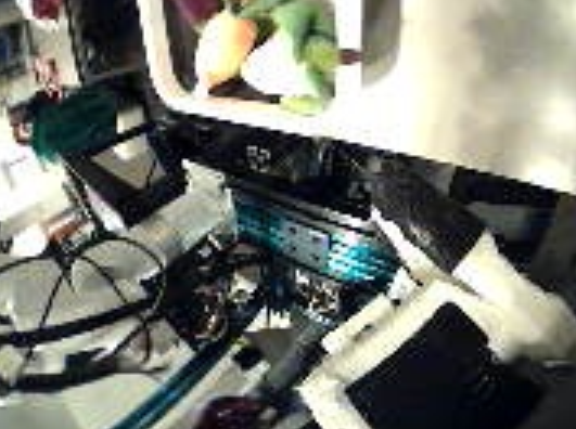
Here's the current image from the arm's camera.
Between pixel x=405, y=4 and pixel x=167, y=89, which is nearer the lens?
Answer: pixel x=405, y=4
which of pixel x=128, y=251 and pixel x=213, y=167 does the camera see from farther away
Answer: pixel x=213, y=167
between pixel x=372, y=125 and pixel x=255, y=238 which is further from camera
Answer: pixel x=255, y=238
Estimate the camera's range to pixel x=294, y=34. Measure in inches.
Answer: approx. 6.2 in
